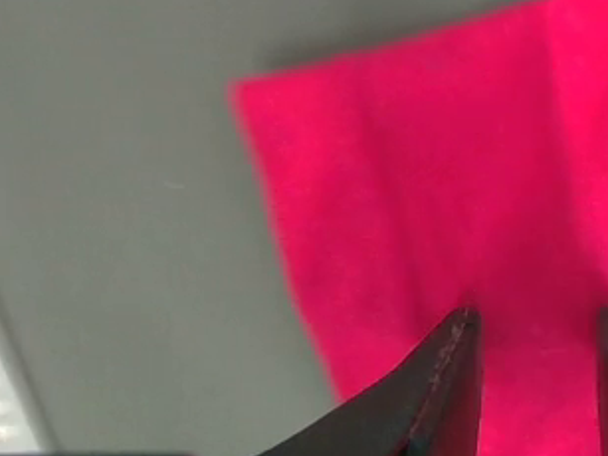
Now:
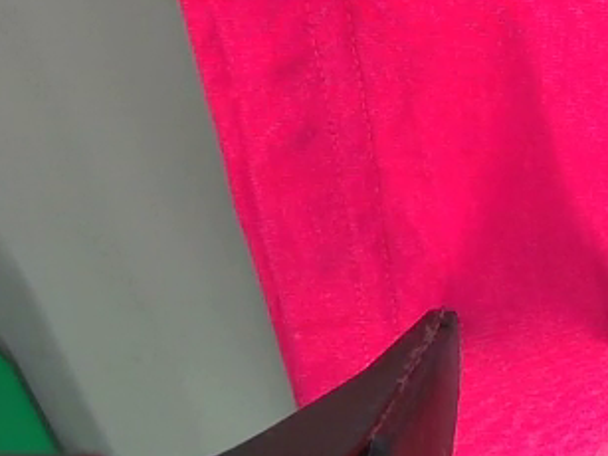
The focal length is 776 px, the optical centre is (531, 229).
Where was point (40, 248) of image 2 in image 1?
out of view
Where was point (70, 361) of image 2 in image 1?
out of view
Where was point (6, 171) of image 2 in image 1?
out of view
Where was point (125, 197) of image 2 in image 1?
out of view
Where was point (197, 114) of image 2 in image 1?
out of view
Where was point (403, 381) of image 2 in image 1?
on the gripper
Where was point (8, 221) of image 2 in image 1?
out of view
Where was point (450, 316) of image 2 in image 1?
on the gripper
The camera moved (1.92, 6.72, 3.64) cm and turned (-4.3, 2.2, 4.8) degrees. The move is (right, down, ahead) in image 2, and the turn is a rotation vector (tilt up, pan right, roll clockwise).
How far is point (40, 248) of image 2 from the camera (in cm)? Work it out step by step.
In image 1: out of view, so can't triangulate
Depth by eye: about 15.5 cm
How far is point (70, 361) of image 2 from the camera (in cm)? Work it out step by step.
In image 1: out of view, so can't triangulate
Depth by eye: about 16.6 cm
